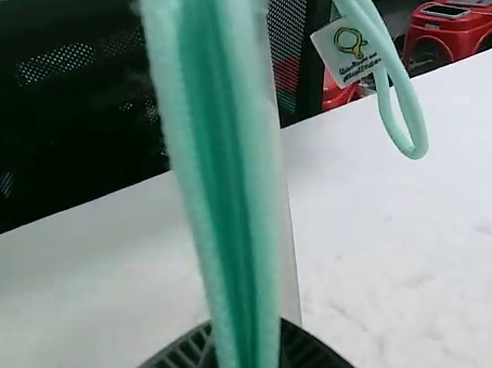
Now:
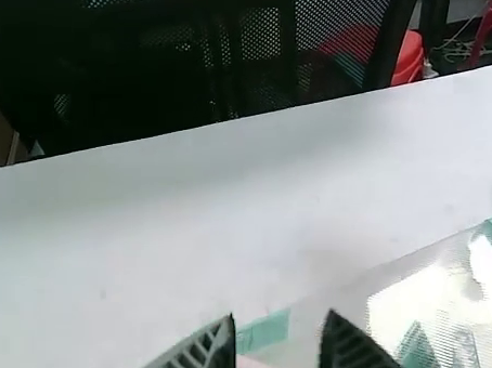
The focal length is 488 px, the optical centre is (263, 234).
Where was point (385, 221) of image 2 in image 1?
[337, 240]
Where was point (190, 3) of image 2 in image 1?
[119, 64]
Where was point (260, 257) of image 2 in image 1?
hidden
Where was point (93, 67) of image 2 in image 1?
[33, 138]
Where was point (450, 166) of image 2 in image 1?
[389, 178]
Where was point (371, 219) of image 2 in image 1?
[323, 240]
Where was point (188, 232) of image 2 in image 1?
[148, 283]
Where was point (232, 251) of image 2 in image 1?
[194, 295]
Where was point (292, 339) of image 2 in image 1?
out of view
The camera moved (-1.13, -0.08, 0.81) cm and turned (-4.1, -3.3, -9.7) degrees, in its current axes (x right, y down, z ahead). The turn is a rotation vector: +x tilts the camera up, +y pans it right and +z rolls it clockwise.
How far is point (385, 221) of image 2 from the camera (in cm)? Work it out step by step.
Match in image 1: (337, 240)
Lens distortion: small
Without the rotation = (337, 240) rotated by (4.1, 3.3, 9.7) degrees = (367, 220)
Shift in x = 367 − 385 = -18 px
Pixels from centre = 367 − 263 = 104 px
Depth = (focal length × move right − pixels from centre × move ahead) ÷ shift = (488 × (-1.13) − 104 × 0.81) ÷ (-18) = (-551.44 − 84.24) ÷ (-18) = -635.68 ÷ (-18) = 35.3 cm
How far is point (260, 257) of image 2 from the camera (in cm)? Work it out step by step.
Match in image 1: hidden, so can't triangulate
Estimated depth ≈ 33.3 cm
